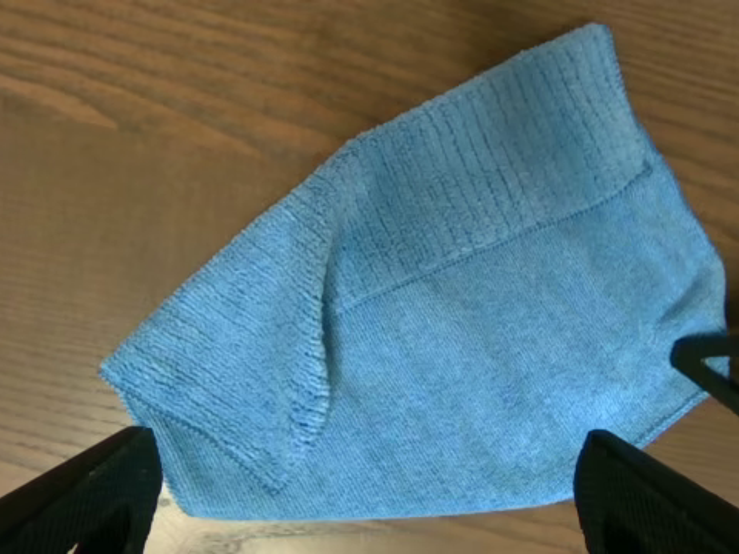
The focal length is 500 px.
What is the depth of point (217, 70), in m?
0.26
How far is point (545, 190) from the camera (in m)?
0.27
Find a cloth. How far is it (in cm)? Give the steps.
Location: (376, 374)
Edges: (331, 157), (510, 508)
Apparent size = sqrt((510 - 331)^2 + (508 - 157)^2) = 394 px
Real size ≈ 20.7 cm
Depth = focal length * real size / apparent size = 500 * 20.7 / 394 = 26.3 cm
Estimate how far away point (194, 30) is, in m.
0.26
